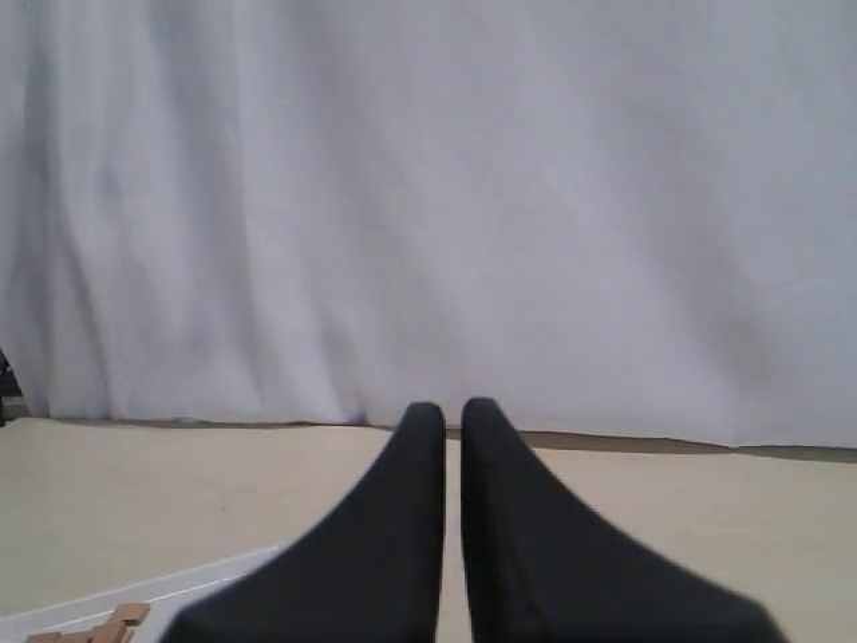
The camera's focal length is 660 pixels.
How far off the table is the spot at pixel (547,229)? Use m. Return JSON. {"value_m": 0.236}
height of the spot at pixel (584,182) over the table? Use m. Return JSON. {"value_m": 0.278}
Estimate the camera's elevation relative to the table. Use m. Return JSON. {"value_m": 0.364}
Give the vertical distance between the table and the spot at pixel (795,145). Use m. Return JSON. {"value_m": 0.298}
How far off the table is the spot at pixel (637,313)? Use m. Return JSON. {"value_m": 0.149}
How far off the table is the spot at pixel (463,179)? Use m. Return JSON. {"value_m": 0.289}
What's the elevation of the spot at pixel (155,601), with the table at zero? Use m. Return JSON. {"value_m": 0.000}
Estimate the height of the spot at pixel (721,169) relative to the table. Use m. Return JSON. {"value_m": 0.282}
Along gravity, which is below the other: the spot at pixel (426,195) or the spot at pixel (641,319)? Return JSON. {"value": "spot at pixel (641,319)"}
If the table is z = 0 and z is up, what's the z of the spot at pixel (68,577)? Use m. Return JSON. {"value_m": 0.000}
